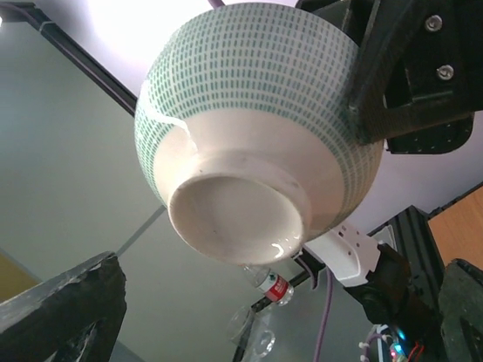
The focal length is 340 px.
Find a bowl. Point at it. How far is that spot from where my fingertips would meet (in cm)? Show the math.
Where the fingertips would meet: pixel (284, 267), depth ≈ 9.6 cm
Bowl: pixel (253, 159), depth ≈ 10.6 cm
Ahead = object depth - fingertip depth = 10.6 - 9.6 = 1.0 cm
Right of the fingertips ≈ -0.9 cm
Down from the fingertips ≈ -3.0 cm
Straight-line distance = √(ahead² + right² + down²) = √(1.0² + (-0.9)² + (-3.0)²) = 3.3 cm
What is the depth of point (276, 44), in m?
0.112
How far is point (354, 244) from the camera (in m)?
0.452
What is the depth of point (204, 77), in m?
0.111
